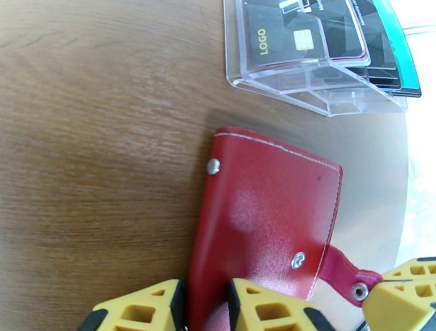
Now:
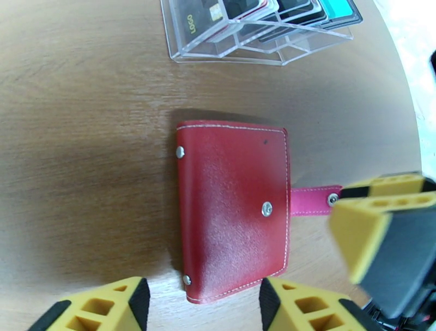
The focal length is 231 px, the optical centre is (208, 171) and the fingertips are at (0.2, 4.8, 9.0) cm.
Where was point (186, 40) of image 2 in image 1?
[251, 60]
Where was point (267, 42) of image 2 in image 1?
[333, 91]
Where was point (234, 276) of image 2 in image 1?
out of view
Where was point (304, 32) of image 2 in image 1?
[372, 93]
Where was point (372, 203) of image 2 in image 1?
[416, 292]
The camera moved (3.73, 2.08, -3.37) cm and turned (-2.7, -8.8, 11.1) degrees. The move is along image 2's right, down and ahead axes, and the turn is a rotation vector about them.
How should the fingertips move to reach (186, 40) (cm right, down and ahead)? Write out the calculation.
Match in image 1: (251, 60)
Lens distortion: small
Corrected for the turn = (251, 60) rotated by (2.7, 8.8, -11.1) degrees = (265, 32)
Disparity in x = 265 − 186 = 79 px
Pixels from centre = 265 − 208 = 57 px
Depth = (focal length × move right − pixels from centre × move ahead) / disparity = (231 × 3.73 − 57 × (-3.37)) / 79 = (861.63 − (-192.09)) / 79 = 1053.72 / 79 = 13.3 cm
Right of the camera ≈ -1.5 cm
Down from the camera ≈ -8.7 cm
From the fingertips = (right, down, depth) − fingertips = (-1.5, -8.7, 13.3) − (0.2, 4.8, 9.0) = (-1.7, -13.5, 4.3) cm
Would the fingertips close on that exact spot? no
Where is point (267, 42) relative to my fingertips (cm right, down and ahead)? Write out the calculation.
Match in image 1: (333, 91)
Lens distortion: too large to triangulate
Estimated depth ≈ 13.0 cm
Right of the camera ≈ 3.9 cm
Down from the camera ≈ -8.6 cm
From the fingertips = (right, down, depth) − fingertips = (3.9, -8.6, 13.0) − (0.2, 4.8, 9.0) = (3.7, -13.4, 4.0) cm
Would the fingertips close on that exact spot? no
